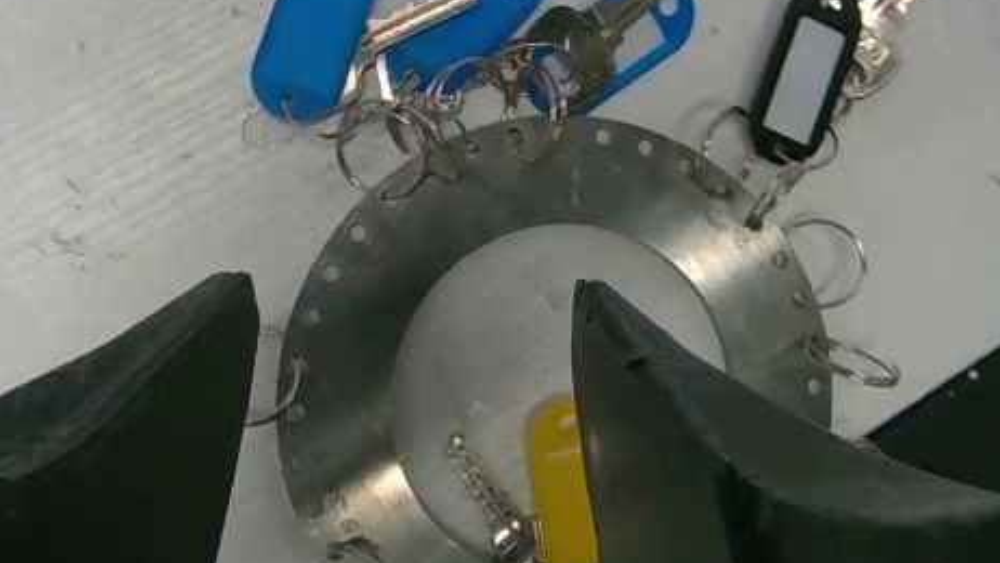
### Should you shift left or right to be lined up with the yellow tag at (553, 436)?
Right.

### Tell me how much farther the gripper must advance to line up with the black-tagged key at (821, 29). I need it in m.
0.099 m.

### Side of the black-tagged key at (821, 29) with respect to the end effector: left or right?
Right.

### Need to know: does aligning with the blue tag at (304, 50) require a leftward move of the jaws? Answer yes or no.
Yes.

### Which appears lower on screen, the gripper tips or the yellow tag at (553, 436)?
The yellow tag at (553, 436).

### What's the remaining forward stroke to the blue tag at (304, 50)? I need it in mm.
82 mm.

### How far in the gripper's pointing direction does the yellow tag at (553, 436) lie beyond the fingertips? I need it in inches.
0.7 in.

